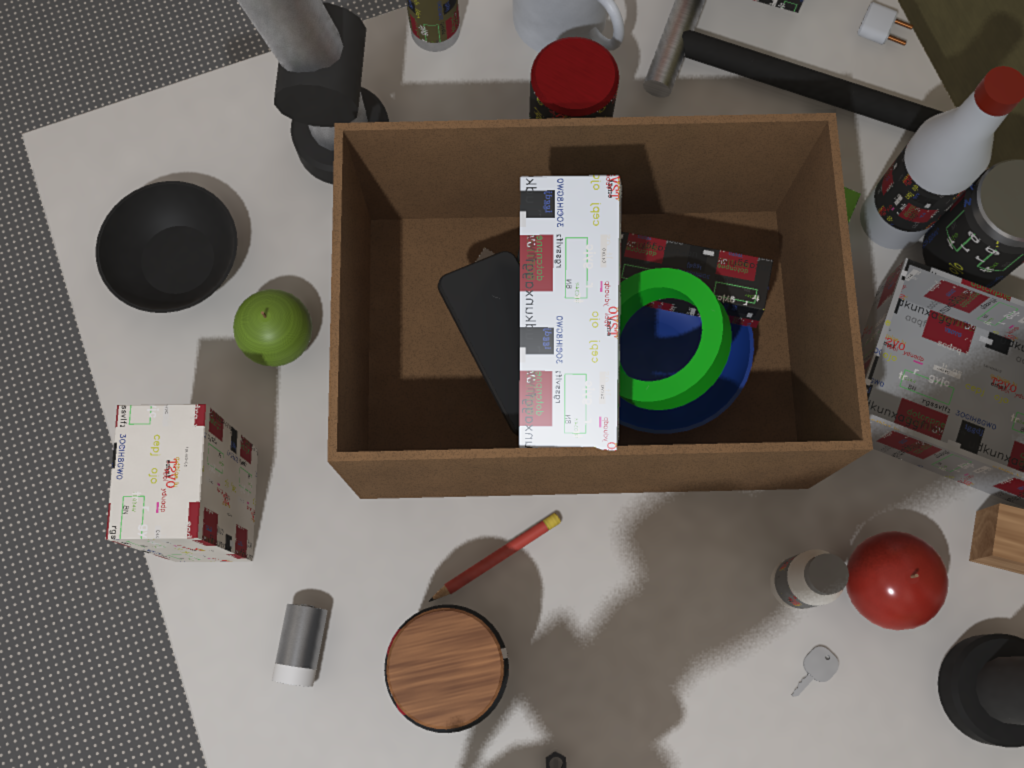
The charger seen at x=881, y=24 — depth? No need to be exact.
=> ~1.01 metres
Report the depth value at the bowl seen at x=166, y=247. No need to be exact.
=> ~0.97 metres
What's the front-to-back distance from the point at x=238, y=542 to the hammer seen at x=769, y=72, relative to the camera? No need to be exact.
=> ~0.14 metres
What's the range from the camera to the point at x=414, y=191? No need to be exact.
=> ~0.92 metres
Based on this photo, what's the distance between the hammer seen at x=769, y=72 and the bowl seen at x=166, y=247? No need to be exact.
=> ~0.57 metres
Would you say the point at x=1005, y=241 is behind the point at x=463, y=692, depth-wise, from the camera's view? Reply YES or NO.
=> YES
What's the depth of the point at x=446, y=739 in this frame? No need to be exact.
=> ~0.86 metres
